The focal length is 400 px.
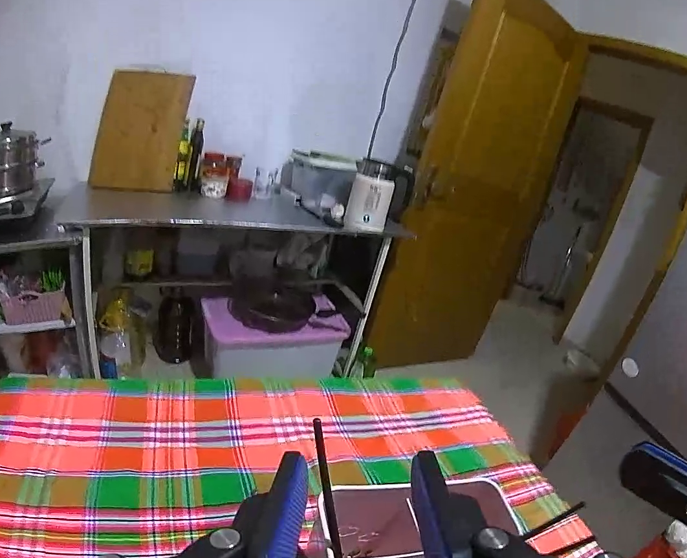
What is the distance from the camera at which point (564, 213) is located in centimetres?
344.9

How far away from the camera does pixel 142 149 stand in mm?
1255

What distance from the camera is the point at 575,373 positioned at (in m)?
2.428

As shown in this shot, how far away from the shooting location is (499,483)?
0.429 metres

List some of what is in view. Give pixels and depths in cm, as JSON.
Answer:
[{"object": "pink-and-white utensil holder", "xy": [497, 491], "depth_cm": 26.2}, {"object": "plaid tablecloth", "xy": [109, 491], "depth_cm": 30.3}, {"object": "steel counter", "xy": [238, 219], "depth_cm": 117.3}]

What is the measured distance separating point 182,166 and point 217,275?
45.5 cm

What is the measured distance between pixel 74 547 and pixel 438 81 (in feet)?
5.930

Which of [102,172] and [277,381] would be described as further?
[102,172]

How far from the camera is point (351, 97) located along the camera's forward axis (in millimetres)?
1591

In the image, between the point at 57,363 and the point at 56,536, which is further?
the point at 57,363

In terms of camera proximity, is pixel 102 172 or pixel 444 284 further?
pixel 444 284

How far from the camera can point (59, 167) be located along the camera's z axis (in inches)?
45.87

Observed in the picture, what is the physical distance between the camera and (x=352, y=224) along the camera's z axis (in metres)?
1.363

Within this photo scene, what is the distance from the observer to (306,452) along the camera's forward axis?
43.0 centimetres

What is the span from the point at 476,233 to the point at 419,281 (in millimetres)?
366

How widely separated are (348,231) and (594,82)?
282.3cm

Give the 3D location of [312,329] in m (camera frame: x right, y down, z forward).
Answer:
(-0.116, 0.185, 1.461)

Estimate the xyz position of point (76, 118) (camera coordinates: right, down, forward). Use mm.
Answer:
(-959, -641, 1125)
